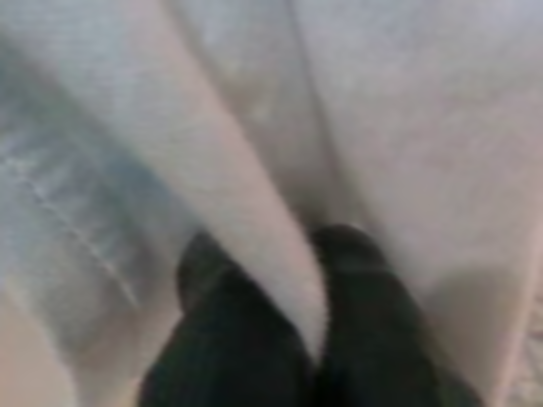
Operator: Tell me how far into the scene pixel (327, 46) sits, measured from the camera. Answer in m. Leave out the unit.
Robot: 0.079
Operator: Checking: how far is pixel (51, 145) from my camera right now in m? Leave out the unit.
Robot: 0.073
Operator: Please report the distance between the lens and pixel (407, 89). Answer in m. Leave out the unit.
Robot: 0.080
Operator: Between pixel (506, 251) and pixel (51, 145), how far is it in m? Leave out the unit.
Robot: 0.057
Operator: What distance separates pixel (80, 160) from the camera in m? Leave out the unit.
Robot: 0.075
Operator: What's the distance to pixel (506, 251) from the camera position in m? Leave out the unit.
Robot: 0.090
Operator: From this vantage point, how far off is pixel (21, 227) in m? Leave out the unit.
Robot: 0.075
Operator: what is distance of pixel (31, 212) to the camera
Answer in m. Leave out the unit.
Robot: 0.075
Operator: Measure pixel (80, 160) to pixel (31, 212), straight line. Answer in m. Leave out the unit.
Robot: 0.008
